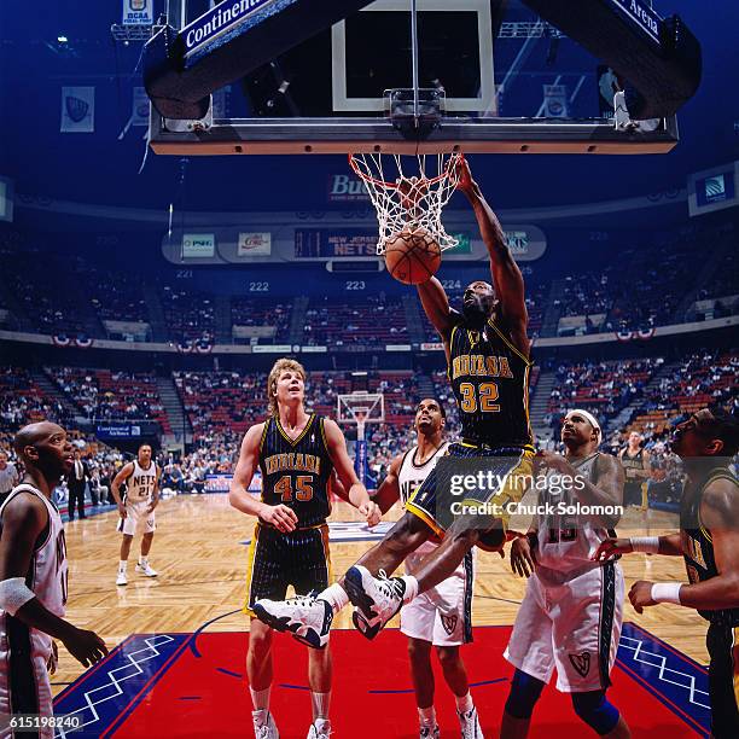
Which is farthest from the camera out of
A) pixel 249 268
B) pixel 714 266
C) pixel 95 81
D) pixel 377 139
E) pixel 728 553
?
pixel 249 268

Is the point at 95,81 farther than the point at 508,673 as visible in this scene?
Yes

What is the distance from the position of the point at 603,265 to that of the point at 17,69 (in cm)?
2874

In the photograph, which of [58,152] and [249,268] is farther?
[249,268]

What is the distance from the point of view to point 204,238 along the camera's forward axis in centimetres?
3297

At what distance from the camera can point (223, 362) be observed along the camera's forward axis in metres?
33.2

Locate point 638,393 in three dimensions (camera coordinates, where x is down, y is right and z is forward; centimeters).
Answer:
(107, 1226, 2739)

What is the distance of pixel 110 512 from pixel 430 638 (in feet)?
52.5

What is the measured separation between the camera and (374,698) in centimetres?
440

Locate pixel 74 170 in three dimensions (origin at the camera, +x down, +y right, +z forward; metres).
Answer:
(-9.22, -13.71, 27.88)

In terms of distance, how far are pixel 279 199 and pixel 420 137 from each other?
30.2 m

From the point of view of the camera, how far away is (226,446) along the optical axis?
27250 mm

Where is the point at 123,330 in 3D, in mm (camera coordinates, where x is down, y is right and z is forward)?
(-2046, -12808, 31297)

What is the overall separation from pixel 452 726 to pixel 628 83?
4255 mm

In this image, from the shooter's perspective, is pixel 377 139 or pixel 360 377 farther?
pixel 360 377

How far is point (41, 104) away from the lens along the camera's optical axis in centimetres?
2292

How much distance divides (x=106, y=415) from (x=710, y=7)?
26.6 meters

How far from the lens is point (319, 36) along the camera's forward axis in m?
4.17

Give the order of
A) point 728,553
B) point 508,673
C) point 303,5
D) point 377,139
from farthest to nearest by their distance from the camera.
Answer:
point 508,673 → point 377,139 → point 303,5 → point 728,553

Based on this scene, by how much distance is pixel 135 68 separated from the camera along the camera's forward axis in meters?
21.3

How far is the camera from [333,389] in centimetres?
3112

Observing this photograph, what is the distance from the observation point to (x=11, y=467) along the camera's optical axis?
11.1 m

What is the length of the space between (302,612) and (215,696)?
8.64 feet
